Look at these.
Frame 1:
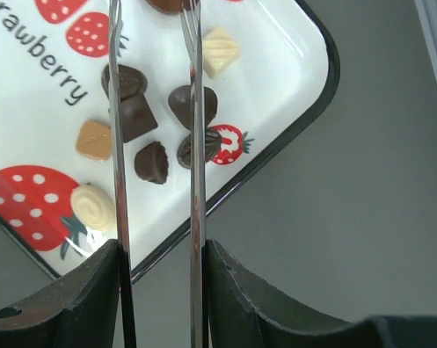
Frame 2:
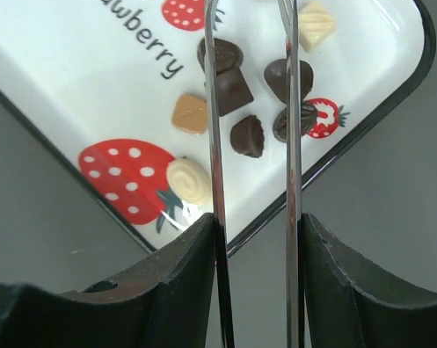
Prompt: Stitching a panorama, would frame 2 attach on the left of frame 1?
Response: yes

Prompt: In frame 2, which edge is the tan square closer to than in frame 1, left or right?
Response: right

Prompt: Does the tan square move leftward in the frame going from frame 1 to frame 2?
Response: no

